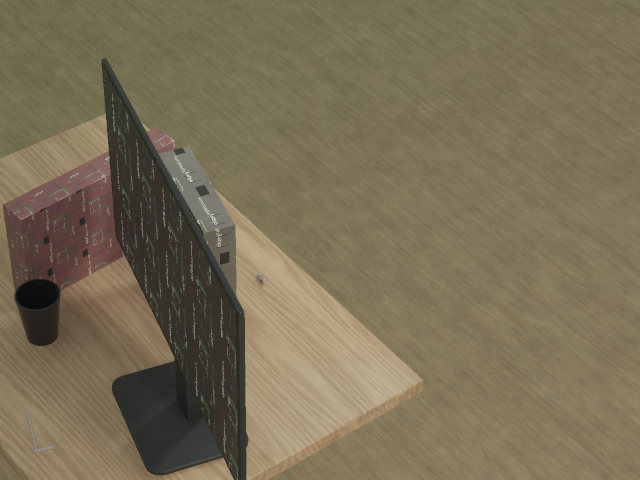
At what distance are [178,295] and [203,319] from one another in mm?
124

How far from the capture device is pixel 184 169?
2677 mm

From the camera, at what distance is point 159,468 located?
256.0 centimetres

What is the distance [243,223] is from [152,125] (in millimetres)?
1595

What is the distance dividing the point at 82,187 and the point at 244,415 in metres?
0.677

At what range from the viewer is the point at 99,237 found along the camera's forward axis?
285.7 centimetres

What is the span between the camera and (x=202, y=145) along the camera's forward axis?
4479mm

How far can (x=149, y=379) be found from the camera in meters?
2.698

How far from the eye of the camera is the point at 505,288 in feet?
13.416

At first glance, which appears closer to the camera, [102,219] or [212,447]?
[212,447]

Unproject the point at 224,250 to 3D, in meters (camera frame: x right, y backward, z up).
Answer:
(-0.151, -2.607, -0.017)

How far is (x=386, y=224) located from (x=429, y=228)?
0.365 feet

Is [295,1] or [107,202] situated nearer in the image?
[107,202]

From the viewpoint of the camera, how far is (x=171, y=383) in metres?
2.693

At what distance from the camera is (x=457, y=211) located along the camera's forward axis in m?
4.301

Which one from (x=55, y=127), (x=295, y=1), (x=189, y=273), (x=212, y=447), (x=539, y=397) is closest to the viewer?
(x=189, y=273)

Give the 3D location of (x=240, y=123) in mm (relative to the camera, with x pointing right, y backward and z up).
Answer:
(-219, -4554, 321)
